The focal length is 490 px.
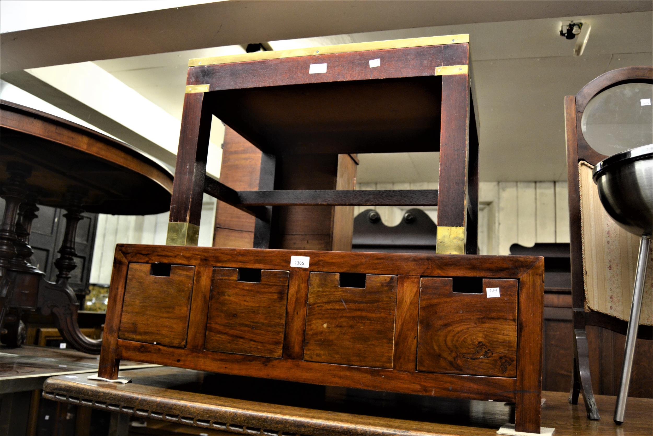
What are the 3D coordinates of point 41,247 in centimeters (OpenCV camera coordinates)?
(-263, 27, 449)

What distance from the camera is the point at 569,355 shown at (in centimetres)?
247

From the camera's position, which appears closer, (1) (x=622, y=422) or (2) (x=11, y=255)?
(1) (x=622, y=422)

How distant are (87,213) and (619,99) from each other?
5155 mm

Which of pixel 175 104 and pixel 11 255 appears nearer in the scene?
pixel 11 255

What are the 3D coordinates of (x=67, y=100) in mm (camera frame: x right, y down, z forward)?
(-2065, -940, 3881)

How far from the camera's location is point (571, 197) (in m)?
1.31

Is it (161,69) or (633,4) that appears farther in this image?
(161,69)

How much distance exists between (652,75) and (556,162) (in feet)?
16.7

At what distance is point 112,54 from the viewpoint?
9.08 ft

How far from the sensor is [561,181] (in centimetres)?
673

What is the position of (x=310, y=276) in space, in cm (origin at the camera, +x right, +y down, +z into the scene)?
(-3, 12, 100)

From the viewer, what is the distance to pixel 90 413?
6.57ft

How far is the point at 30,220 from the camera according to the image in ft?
6.84

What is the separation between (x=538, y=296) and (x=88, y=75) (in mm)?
4210

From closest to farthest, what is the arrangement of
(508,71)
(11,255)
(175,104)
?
(11,255) → (508,71) → (175,104)

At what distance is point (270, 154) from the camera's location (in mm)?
1878

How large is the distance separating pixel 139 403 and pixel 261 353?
26 centimetres

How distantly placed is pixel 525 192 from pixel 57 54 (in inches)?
234

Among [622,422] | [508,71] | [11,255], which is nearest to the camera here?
[622,422]

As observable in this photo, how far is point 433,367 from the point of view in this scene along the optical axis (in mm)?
890

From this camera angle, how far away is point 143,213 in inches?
99.4

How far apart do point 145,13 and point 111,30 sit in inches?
11.3
